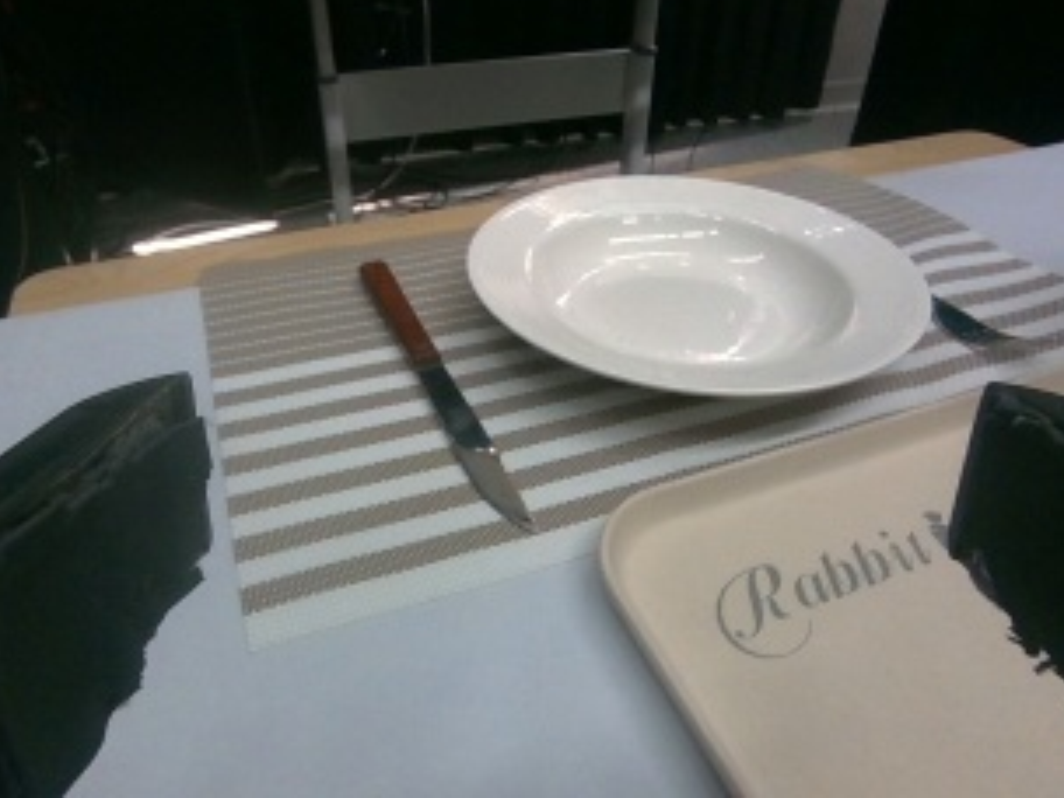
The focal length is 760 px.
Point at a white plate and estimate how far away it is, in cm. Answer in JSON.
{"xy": [701, 285], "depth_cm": 40.2}
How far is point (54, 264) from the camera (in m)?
1.375
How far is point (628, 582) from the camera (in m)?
0.248
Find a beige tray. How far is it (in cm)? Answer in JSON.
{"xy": [869, 694], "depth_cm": 21.7}
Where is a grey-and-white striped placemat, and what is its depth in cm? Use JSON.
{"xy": [369, 533], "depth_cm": 26.9}
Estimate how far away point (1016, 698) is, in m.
0.217
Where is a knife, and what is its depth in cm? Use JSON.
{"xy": [474, 449], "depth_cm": 30.3}
